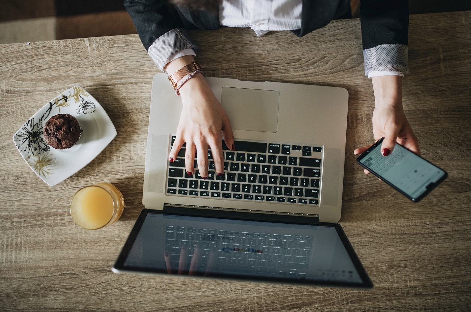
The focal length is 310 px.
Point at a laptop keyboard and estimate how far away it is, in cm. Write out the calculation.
Position in the image: (254, 173)
Endpoints: (168, 178), (320, 170)
Size in the image = sqrt((320 - 168)**2 + (178 - 170)**2) = 152 px
True size ~ 27.1 cm
Depth = focal length * true size / size in the image = 310 * 27.1 / 152 = 55.3 cm
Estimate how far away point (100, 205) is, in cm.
55.2
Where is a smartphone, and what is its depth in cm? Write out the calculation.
Position in the image: (403, 170)
Endpoints: (361, 154), (437, 184)
Size in the image = sqrt((437 - 361)**2 + (184 - 154)**2) = 82 px
True size ~ 13.1 cm
Depth = focal length * true size / size in the image = 310 * 13.1 / 82 = 49.5 cm
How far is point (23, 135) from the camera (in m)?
0.553
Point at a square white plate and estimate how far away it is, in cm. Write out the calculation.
Position in the image: (70, 156)
Endpoints: (29, 166), (102, 107)
Size in the image = sqrt((102 - 29)**2 + (166 - 107)**2) = 94 px
True size ~ 16.9 cm
Depth = focal length * true size / size in the image = 310 * 16.9 / 94 = 55.7 cm
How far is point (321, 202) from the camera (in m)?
0.545
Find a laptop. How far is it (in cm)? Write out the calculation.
Position in the image: (249, 190)
Endpoints: (114, 266), (344, 151)
Size in the image = sqrt((344 - 114)**2 + (266 - 151)**2) = 257 px
True size ~ 45.5 cm
Depth = focal length * true size / size in the image = 310 * 45.5 / 257 = 54.9 cm
